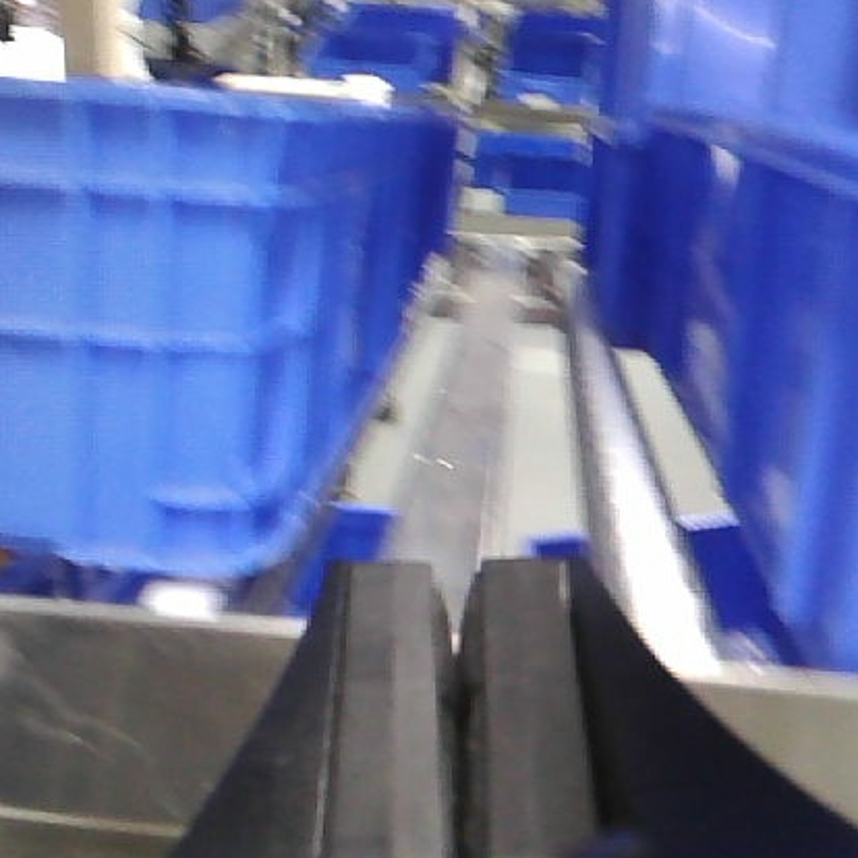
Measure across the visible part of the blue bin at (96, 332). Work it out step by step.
Physical size ≈ 15.8 cm
Opposite edges: (76, 561), (119, 86)
Apparent size = √((119 − 76)² + (561 − 86)²) = 477 px
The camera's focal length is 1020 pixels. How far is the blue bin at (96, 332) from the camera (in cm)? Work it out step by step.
Distance from the camera = focal length × physical size / apparent size = 1020 × 15.8 / 477 = 33.8 cm
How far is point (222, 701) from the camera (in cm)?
29.2
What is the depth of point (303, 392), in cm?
38.6
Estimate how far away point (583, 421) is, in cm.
58.8
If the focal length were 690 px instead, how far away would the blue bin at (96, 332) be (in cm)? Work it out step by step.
Distance from the camera = focal length × physical size / apparent size = 690 × 15.8 / 477 = 22.9 cm
